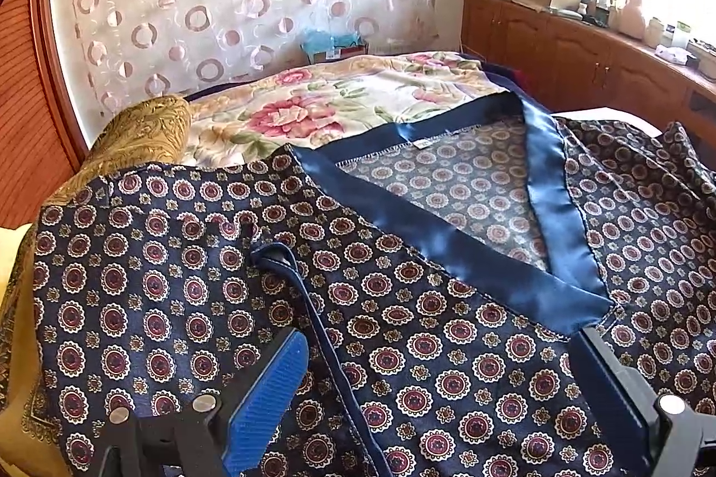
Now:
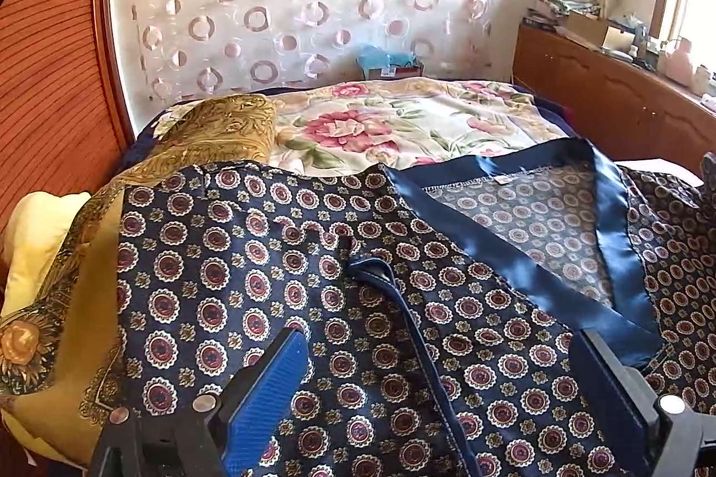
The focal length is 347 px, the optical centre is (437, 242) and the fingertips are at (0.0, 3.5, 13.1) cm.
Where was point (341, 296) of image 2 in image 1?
[244, 286]
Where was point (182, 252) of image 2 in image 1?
[85, 263]
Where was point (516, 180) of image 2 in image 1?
[437, 142]
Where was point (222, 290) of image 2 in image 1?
[121, 294]
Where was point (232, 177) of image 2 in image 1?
[133, 181]
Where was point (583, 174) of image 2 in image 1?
[514, 128]
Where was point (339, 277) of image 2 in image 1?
[241, 267]
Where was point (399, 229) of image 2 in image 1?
[304, 209]
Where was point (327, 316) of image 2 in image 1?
[230, 309]
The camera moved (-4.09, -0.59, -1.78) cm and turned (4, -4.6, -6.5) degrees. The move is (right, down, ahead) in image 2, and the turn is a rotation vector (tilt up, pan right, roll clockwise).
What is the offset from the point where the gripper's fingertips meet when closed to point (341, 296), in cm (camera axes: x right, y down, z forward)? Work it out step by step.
Same point in image 1: (244, 286)
Lens distortion: too large to triangulate
Depth: about 19.6 cm
Right of the camera: about -5.6 cm
Down from the camera: about 3.2 cm
From the fingertips = (right, down, depth) - fingertips = (-5.6, 3.2, 19.6) - (0.0, 3.5, 13.1) = (-5.6, -0.3, 6.5) cm
Between the fingers? no
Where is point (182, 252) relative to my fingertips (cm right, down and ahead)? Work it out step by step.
Same point in image 1: (85, 263)
Lens distortion: too large to triangulate
Depth: about 12.9 cm
Right of the camera: about -11.8 cm
Down from the camera: about 0.5 cm
From the fingertips = (right, down, depth) - fingertips = (-11.8, 0.5, 12.9) - (0.0, 3.5, 13.1) = (-11.8, -3.0, -0.2) cm
Between the fingers? no
